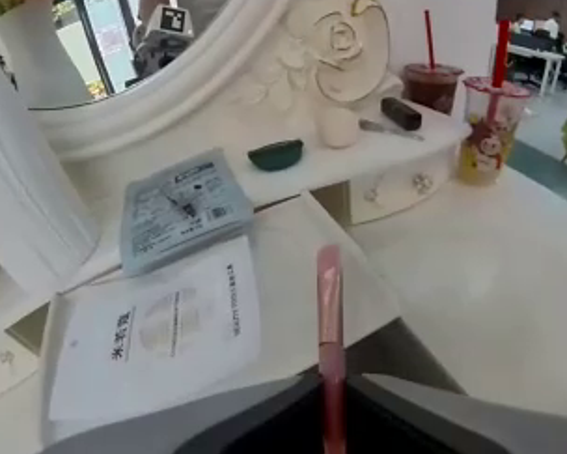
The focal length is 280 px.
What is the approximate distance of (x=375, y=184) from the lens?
0.294 meters

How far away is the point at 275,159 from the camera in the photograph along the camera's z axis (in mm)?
278

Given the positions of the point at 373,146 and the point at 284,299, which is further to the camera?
the point at 373,146

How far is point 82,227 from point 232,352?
181 mm

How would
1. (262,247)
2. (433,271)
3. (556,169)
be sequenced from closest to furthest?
1. (262,247)
2. (433,271)
3. (556,169)

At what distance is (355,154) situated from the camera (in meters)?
0.276

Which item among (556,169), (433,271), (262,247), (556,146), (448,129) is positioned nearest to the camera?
(262,247)

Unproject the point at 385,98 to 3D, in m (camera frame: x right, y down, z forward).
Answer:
(0.132, -0.175, 0.342)

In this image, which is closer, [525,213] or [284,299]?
[284,299]

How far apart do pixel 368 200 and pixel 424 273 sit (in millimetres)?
102

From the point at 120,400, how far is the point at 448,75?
1.678ft

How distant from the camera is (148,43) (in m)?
0.281

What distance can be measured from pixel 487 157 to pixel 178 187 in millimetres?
377

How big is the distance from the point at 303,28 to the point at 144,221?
25.9cm

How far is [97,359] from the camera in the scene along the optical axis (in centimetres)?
16.8

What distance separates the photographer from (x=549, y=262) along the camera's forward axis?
0.223 metres

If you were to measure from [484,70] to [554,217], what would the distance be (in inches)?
14.85

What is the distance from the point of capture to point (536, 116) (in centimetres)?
256.7

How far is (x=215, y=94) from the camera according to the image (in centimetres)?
29.3

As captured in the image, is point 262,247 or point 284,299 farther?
point 262,247

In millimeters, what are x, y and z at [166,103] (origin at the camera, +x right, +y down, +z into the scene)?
(-120, -124, 271)

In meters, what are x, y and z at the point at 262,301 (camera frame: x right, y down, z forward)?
(-0.015, 0.049, 0.181)

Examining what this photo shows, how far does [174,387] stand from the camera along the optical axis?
0.146 metres
